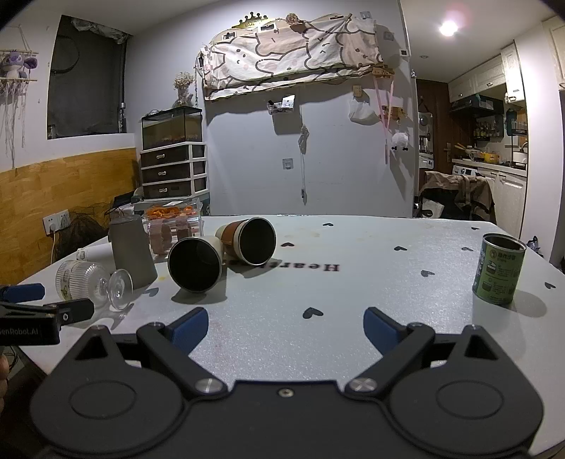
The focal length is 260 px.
1. Can you tell how far the green tin can at (498, 273) is from the camera (metres)? Round it. Reply in plain English.
The camera is separated from the green tin can at (498, 273) by 0.3 m.
2. Would the brown sleeve at (231, 235) be more than 0.89 m from the camera in this shot?
no
3. How much distance separates the camera from the grey cup at (131, 252) (metres)? Round it. Reply in plain English.
Along the camera's viewing axis, the grey cup at (131, 252) is 0.4 m out.
4. Depth of point (227, 212) from the viewer (metres)? Round it. Reply in plain English.
Point (227, 212) is at a depth of 1.5 m.
5. Which has the lower depth value, point (472, 89) or point (422, 159)? Reply in plain English.
Depth-wise, of point (472, 89) and point (422, 159), the nearer is point (472, 89).
6. Is point (315, 194) out past 2 m from the camera?
no
